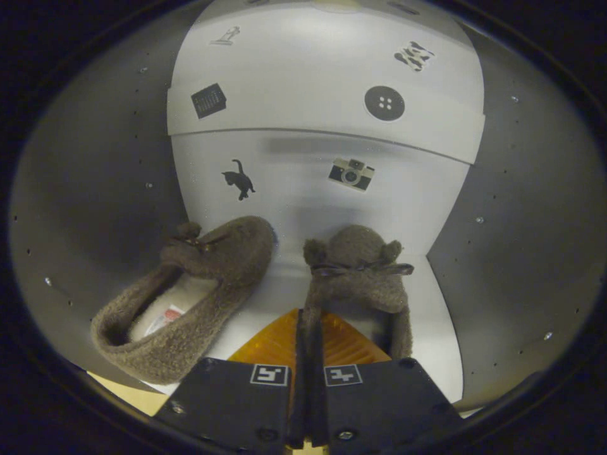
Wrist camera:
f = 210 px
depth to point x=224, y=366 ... 2.4 in.
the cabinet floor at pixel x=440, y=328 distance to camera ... 6.0 in.
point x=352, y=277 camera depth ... 5.5 in.
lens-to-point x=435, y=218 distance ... 8.5 in.
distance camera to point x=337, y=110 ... 6.3 in.
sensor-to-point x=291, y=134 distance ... 7.0 in.
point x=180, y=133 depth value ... 7.1 in.
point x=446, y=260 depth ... 8.1 in.
